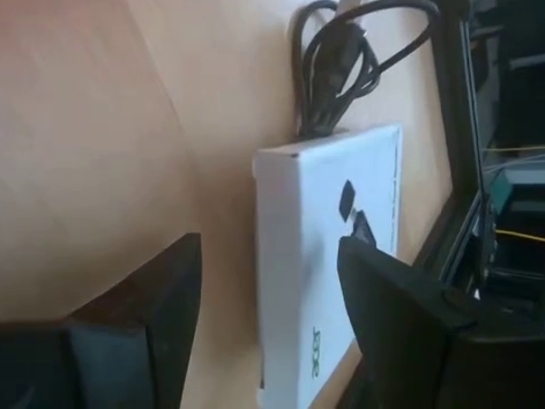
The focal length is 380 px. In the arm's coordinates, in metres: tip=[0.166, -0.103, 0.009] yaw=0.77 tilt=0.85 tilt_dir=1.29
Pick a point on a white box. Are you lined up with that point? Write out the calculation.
White box: at (305, 171)
Spot straight below the gripper: (255, 262)
Offset right in the picture ≈ 0.008 m
Offset up in the picture ≈ 0.027 m
Picture right, in the arm's axes = (cos(yaw), sin(yaw)) = (cos(0.77), sin(0.77)) = (0.718, 0.696)
Picture up, in the arm's axes = (-sin(yaw), cos(yaw)) = (-0.696, 0.718)
Move = offset right · picture right + offset up · picture up = 0.008 · (0.718, 0.696) + 0.027 · (-0.696, 0.718) = (-0.013, 0.025) m
Target = tip + move = (0.166, -0.103) + (-0.013, 0.025) = (0.153, -0.078) m
Distance to move = √((-0.013)² + 0.025²) = 0.028 m
Lined up (within 0.02 m)? 0.028 ≥ 0.02, so no
